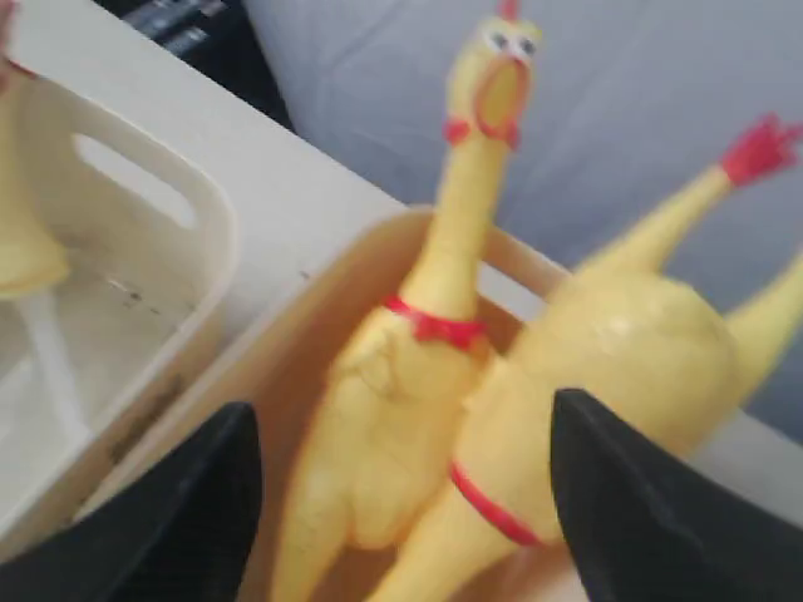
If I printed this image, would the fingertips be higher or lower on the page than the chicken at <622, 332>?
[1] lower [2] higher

1

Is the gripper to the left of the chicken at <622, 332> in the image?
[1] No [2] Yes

2

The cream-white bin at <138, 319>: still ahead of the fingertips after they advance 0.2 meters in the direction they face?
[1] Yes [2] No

1

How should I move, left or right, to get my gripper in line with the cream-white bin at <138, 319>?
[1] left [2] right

1

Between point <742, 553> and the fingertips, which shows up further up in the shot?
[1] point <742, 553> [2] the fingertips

2

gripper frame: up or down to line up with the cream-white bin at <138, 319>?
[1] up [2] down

2

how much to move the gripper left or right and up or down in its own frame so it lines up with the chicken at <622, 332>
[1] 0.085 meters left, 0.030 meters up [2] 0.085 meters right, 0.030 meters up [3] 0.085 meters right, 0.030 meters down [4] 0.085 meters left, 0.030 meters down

3

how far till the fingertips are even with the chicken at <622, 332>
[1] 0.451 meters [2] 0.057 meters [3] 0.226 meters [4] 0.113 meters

4

